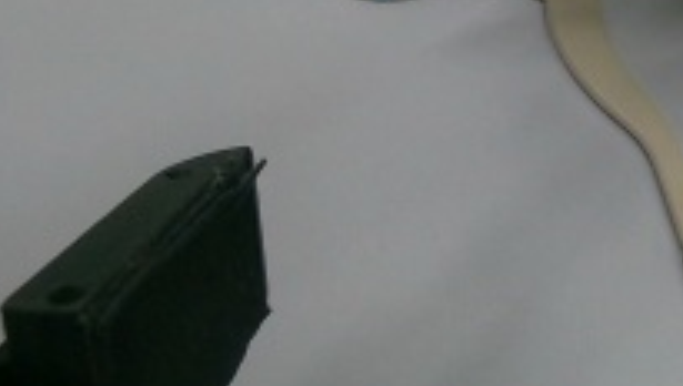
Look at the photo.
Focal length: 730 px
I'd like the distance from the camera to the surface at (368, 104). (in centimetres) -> The z-distance from the camera to the surface at (368, 104) is 21.7 centimetres.
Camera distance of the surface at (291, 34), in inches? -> The surface at (291, 34) is at a depth of 9.3 inches.
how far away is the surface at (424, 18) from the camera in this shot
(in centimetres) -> Measured from the camera, the surface at (424, 18) is 23.9 centimetres away.
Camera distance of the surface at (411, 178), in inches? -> Along the camera's viewing axis, the surface at (411, 178) is 7.9 inches out.
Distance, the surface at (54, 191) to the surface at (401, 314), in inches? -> A string stretched from the surface at (54, 191) to the surface at (401, 314) would measure 3.7 inches.
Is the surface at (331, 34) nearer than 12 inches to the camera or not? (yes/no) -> Yes
